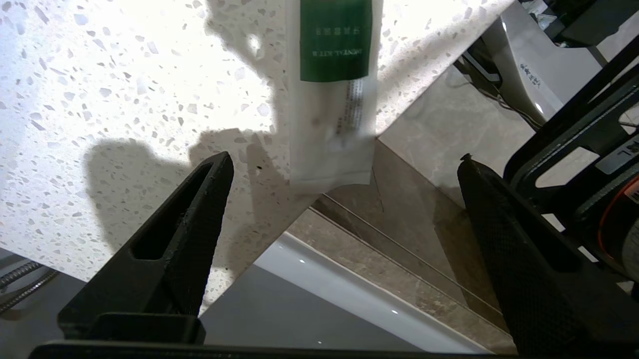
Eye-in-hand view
How far is pixel [24, 146] from me, looking through this camera? I need it in centimetres. Just the number. -> 15.2
How far is pixel [123, 269] from me, looking through this camera? I need it in centimetres. Just the number. -> 7.2
How far is the packet at [331, 114] from me, looking through this camera? I need it in centimetres. Just the number. -> 13.6
How far is pixel [424, 112] from me, looking through this camera? I need it in centimetres. Just the number. -> 110.8
How far is pixel [68, 224] from me, looking through this camera? I need it in centimetres. Just the number. -> 17.8
